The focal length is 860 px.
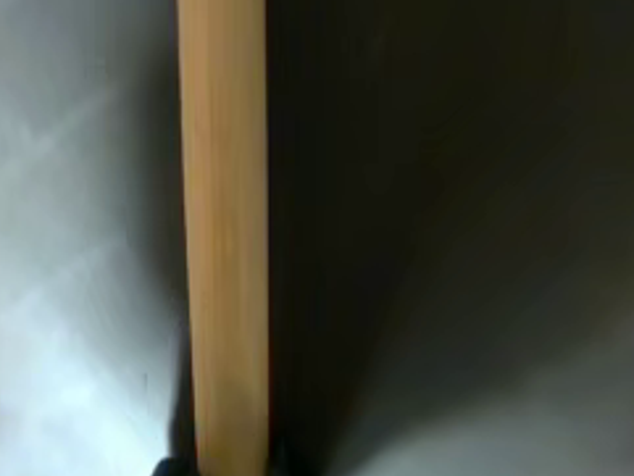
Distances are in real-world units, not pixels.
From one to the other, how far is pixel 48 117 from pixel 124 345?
0.027 metres

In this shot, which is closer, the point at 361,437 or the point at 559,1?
the point at 559,1

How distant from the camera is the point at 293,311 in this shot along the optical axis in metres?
0.090

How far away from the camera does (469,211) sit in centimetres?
8.4

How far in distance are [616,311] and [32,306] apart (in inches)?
2.40

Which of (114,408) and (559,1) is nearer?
(559,1)

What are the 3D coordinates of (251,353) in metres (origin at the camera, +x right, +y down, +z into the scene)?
(-0.007, 0.012, 0.090)

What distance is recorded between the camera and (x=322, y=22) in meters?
0.076

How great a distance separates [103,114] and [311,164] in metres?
0.021

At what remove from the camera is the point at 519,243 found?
0.278ft

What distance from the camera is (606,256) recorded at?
0.085m

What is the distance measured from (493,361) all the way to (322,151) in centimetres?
2.9

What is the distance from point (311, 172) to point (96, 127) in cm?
2.2

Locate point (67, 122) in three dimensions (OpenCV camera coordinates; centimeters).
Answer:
(-2.5, -1.1, 8.2)

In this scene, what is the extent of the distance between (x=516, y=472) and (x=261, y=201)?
42 millimetres

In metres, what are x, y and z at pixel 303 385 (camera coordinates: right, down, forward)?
(-0.002, 0.016, 0.094)

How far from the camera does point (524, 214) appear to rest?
0.274ft

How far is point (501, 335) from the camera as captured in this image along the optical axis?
9.0cm

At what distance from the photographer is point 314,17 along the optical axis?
7.6cm

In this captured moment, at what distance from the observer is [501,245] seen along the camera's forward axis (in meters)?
0.085
